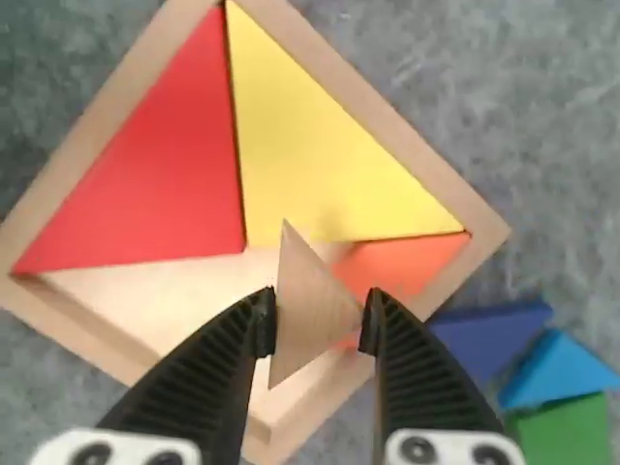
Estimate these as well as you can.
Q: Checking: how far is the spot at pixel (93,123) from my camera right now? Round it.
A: In camera coordinates, the spot at pixel (93,123) has a depth of 13 cm.
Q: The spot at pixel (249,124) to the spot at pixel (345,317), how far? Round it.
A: The spot at pixel (249,124) and the spot at pixel (345,317) are 6 cm apart.
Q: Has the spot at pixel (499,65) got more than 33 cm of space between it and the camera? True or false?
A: False
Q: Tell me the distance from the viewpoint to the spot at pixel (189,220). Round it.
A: The camera sees the spot at pixel (189,220) at a depth of 13 cm.
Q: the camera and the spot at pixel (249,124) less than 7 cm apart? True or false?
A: False
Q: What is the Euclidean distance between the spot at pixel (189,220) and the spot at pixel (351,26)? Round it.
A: The actual distance between the spot at pixel (189,220) and the spot at pixel (351,26) is close to 8 cm.
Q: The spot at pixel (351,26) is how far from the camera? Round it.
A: From the lens, the spot at pixel (351,26) is about 13 cm away.
